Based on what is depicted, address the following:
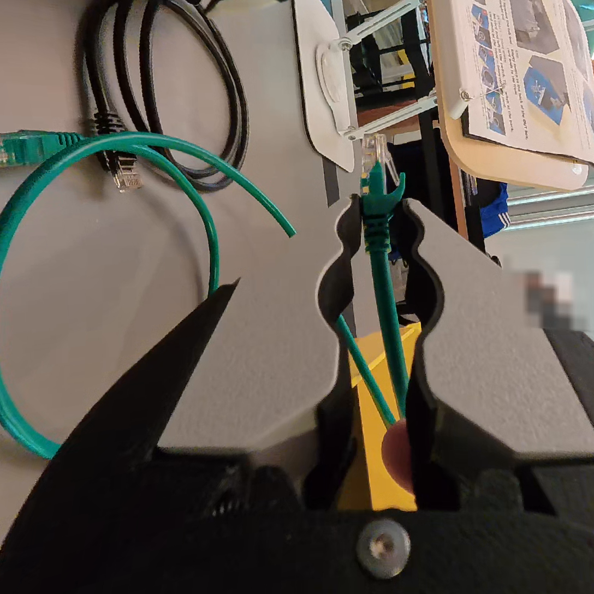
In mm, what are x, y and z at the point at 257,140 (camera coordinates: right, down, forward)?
(-30, -141, 387)

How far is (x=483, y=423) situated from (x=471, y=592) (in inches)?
0.93

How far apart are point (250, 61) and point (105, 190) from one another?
219mm

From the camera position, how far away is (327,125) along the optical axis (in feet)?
1.763

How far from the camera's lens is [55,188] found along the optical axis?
22.1cm

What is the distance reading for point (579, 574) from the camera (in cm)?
4.6

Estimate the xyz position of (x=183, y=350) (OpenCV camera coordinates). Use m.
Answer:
(-0.019, 0.009, 0.086)

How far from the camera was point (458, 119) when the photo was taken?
0.434 meters

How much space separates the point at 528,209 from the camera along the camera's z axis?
4.024m

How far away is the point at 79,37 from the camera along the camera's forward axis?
0.234 meters

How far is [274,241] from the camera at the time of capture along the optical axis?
0.400 m

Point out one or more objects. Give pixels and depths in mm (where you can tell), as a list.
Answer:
- printed sheet (509, 73): 469 mm
- yellow bin (379, 351)
- green ethernet cord (381, 284)

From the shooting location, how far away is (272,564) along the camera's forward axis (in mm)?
53
